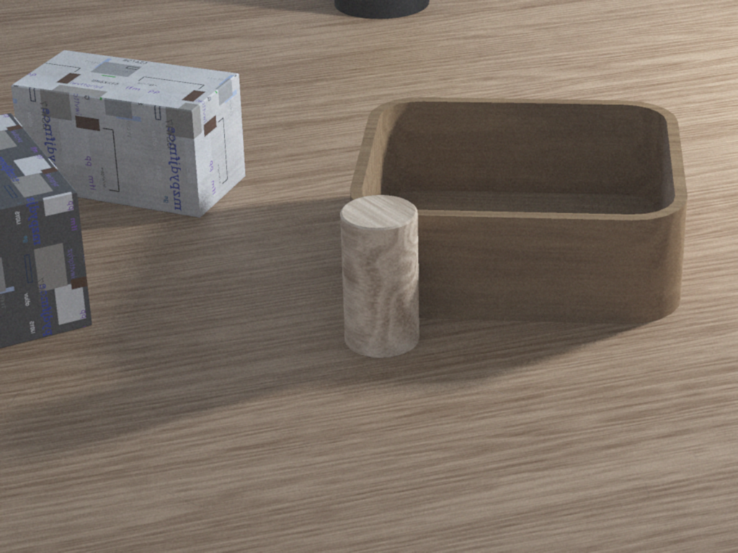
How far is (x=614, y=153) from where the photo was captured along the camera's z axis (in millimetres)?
1085

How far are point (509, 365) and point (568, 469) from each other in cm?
9.8

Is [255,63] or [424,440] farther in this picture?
[255,63]

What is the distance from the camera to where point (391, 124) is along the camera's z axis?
1.081 m

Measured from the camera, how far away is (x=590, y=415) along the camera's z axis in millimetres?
885

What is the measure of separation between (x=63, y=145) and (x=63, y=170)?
0.018m

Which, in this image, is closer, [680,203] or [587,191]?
[680,203]

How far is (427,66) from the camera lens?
130.0 cm

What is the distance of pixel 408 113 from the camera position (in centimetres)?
108.4

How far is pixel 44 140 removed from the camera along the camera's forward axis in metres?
1.109

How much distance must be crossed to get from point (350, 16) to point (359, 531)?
0.670 m

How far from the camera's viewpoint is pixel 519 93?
125.1cm

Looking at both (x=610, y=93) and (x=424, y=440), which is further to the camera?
(x=610, y=93)

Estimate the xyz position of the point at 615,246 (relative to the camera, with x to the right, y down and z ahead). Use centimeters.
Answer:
(13.0, -1.6, 94.2)

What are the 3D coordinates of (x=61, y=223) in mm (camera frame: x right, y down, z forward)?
(-162, -28, 941)

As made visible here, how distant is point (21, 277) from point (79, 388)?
71 mm

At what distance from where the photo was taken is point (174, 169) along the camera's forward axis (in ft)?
3.544
